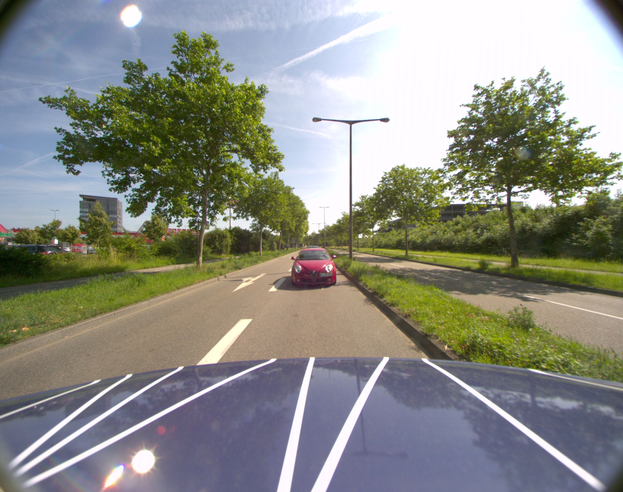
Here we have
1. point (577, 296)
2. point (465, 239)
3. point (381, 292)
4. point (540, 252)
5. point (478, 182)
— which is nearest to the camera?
point (381, 292)

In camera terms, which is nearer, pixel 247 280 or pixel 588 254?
pixel 247 280

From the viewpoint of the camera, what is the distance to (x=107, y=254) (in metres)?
15.4

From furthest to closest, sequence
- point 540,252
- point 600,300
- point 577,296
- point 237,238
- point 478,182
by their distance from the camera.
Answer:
point 237,238, point 540,252, point 478,182, point 577,296, point 600,300

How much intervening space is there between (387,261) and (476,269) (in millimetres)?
9039

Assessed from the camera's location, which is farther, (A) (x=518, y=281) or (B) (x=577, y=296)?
(A) (x=518, y=281)

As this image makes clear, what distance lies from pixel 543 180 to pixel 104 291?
21259 mm

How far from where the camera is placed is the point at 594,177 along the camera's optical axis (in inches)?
389

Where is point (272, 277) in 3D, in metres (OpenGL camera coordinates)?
(-2.17, -1.56, -11.73)

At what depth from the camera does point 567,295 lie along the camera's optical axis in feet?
24.8

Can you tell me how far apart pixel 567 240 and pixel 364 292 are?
84.1 feet

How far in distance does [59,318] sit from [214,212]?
34.0 ft

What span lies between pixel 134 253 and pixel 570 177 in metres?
27.6

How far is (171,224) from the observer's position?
14317 mm

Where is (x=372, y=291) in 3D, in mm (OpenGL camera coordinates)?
(1828, -1297, -6645)

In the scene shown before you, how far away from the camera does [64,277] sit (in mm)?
11068

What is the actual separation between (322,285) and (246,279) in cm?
546

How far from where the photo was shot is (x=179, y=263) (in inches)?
807

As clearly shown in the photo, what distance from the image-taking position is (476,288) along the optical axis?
8519 mm

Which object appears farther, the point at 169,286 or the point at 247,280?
the point at 247,280

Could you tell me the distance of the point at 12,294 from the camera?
8.07 meters

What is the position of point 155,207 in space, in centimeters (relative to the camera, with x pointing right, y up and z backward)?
(-915, 236, -1275)

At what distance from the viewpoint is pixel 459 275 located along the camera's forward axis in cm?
1224
